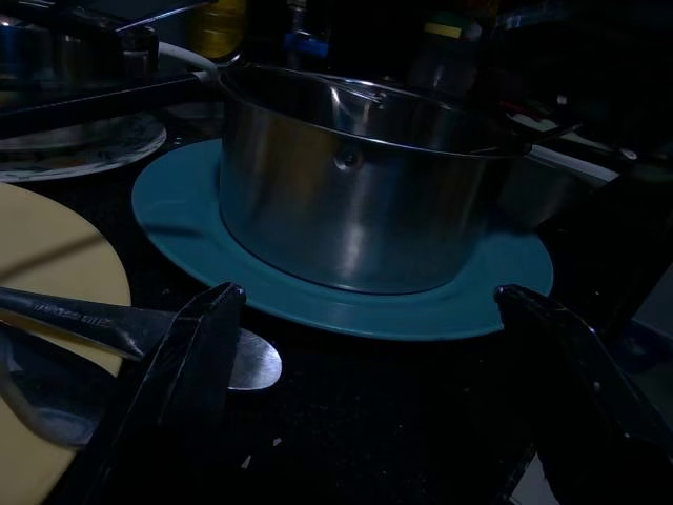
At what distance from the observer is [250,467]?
0.385ft

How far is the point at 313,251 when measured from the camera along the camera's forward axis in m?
0.181

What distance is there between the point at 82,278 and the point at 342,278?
0.099 m

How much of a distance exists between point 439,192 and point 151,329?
0.372 feet

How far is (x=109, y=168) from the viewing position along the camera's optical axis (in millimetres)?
244

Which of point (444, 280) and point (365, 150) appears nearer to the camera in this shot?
point (365, 150)

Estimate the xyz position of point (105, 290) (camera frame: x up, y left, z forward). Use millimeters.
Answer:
(-18, 85, 150)

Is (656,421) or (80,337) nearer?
(656,421)

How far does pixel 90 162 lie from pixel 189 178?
7.0 cm

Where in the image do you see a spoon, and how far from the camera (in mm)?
(142, 339), 125 mm

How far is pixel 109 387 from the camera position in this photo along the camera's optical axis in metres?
0.114

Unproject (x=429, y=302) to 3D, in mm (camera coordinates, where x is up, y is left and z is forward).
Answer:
(-26, -38, 185)

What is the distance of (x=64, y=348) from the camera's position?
0.403 ft

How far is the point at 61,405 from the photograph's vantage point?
0.348 feet

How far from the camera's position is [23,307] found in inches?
4.93

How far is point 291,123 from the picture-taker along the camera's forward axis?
160 mm

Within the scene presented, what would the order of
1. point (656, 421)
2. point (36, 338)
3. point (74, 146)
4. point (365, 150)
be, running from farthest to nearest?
1. point (74, 146)
2. point (365, 150)
3. point (36, 338)
4. point (656, 421)

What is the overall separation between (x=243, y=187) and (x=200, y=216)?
0.033 meters
